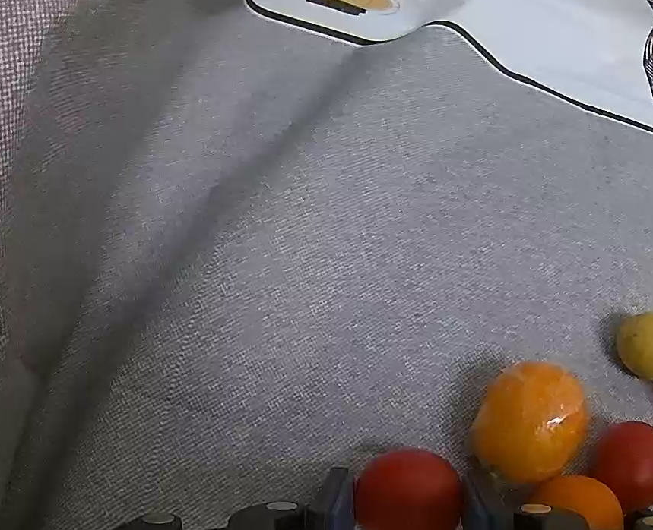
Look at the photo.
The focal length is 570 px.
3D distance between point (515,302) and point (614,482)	7.8 centimeters
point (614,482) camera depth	15.8 centimeters
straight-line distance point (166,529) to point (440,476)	7.5 centimeters
